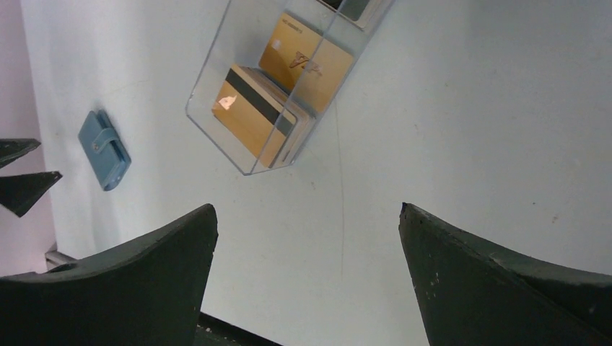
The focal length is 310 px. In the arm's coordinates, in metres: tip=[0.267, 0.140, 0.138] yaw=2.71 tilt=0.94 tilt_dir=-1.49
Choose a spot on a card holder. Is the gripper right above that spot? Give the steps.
Card holder: at (109, 158)
Where the gripper would land: (391, 182)
Gap right in the picture ≈ -0.412 m
Gap up in the picture ≈ 0.007 m
Picture right, in the arm's axes = (cos(yaw), sin(yaw)) = (cos(2.71), sin(2.71)) = (-0.908, 0.418)
Picture up, in the arm's axes = (-sin(yaw), cos(yaw)) = (-0.418, -0.908)
Move = gap right × picture right + gap up × picture up = -0.412 × (-0.908, 0.418) + 0.007 × (-0.418, -0.908) = (0.371, -0.179) m
Target = tip + move = (0.267, 0.140) + (0.371, -0.179) = (0.638, -0.039) m
Length of the move = √(0.371² + (-0.179)²) = 0.412 m
Lined up (within 0.02 m)? 0.412 ≥ 0.02, so no
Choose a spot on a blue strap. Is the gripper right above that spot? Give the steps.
Blue strap: at (107, 136)
Where the gripper would land: (391, 182)
Gap right in the picture ≈ -0.414 m
Gap up in the picture ≈ 0.039 m
Picture right, in the arm's axes = (cos(yaw), sin(yaw)) = (cos(2.71), sin(2.71)) = (-0.908, 0.418)
Picture up, in the arm's axes = (-sin(yaw), cos(yaw)) = (-0.418, -0.908)
Move = gap right × picture right + gap up × picture up = -0.414 × (-0.908, 0.418) + 0.039 × (-0.418, -0.908) = (0.360, -0.208) m
Target = tip + move = (0.267, 0.140) + (0.360, -0.208) = (0.627, -0.068) m
Length of the move = √(0.360² + (-0.208)²) = 0.416 m
Lined up (within 0.02 m)? 0.416 ≥ 0.02, so no
